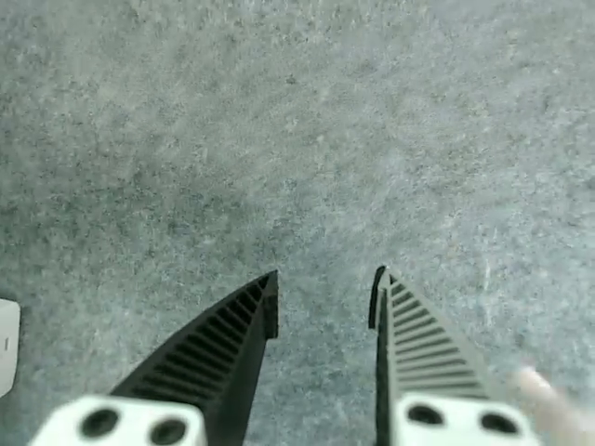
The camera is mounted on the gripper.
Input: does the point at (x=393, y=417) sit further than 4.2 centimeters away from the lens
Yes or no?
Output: yes
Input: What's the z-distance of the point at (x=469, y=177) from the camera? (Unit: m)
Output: Its depth is about 0.189 meters.
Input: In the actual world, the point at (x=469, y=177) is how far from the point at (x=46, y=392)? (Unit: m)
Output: My estimate is 0.227 meters.
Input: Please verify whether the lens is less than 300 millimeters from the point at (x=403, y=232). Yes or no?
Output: yes
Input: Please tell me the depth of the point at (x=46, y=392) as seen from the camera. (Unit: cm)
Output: The depth is 21.0 centimeters.
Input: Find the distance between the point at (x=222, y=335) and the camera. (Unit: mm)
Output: Estimated at 101 millimeters.
